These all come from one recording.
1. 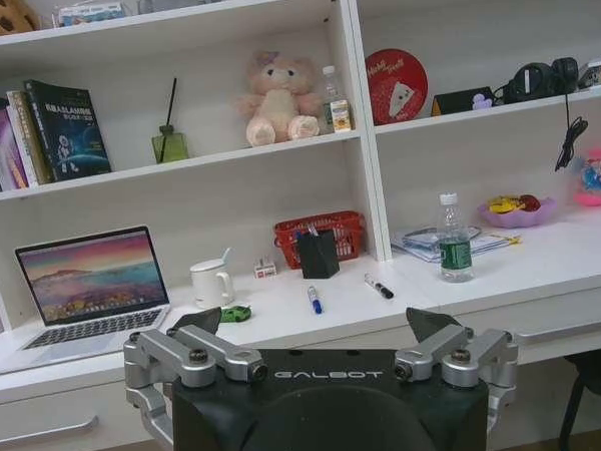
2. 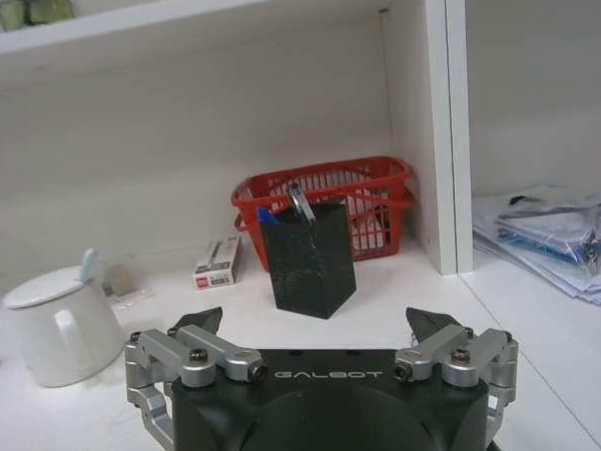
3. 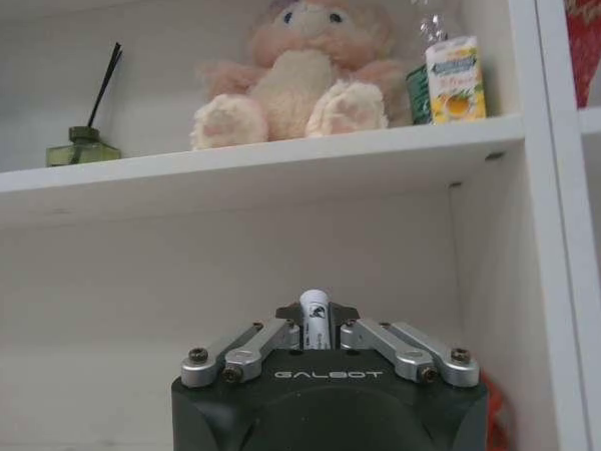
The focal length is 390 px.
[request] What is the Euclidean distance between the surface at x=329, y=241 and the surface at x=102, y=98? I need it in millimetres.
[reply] around 418 millimetres
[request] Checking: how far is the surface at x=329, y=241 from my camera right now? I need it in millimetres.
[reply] around 538 millimetres
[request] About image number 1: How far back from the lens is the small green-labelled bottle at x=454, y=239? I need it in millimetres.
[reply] around 775 millimetres
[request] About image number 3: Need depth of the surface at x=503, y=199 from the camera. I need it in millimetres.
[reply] around 336 millimetres
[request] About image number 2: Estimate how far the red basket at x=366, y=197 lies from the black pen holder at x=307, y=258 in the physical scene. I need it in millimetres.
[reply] around 134 millimetres
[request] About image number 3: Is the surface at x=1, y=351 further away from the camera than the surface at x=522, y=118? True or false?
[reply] true
